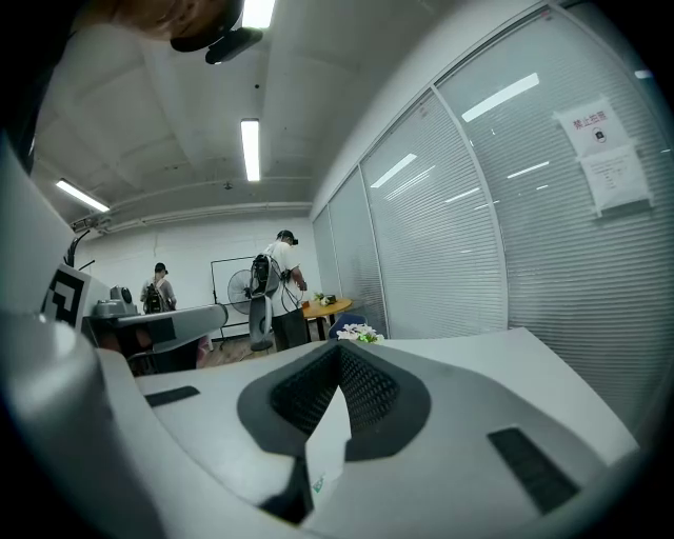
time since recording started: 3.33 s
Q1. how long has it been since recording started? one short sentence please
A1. it's been 3.33 s since recording started.

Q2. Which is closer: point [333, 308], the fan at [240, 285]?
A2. Point [333, 308]

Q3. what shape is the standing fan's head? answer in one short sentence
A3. the fan's head is round.

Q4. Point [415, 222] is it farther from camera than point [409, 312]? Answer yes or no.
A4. No

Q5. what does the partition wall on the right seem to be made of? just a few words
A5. glass panels with metal frames

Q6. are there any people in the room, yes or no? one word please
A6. yes

